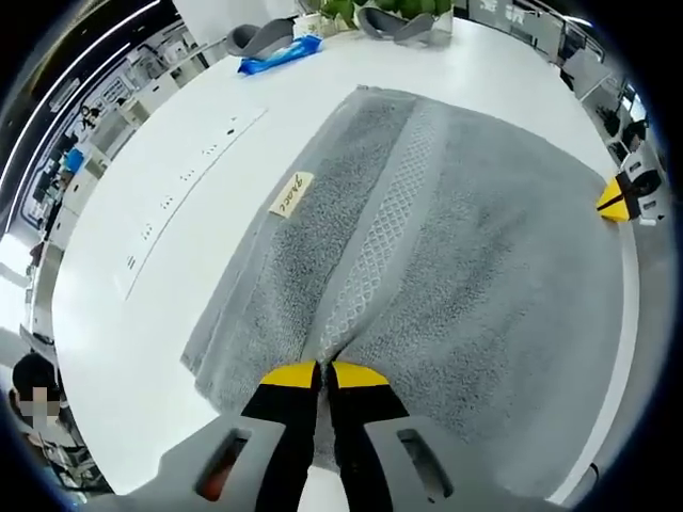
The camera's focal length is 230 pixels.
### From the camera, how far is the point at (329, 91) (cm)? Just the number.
23.2

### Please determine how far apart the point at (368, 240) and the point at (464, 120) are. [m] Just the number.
0.185

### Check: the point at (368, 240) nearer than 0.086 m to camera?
No.

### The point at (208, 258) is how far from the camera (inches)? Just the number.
6.6

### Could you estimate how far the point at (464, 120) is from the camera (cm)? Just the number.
17.6

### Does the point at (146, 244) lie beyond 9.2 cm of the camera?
Yes.

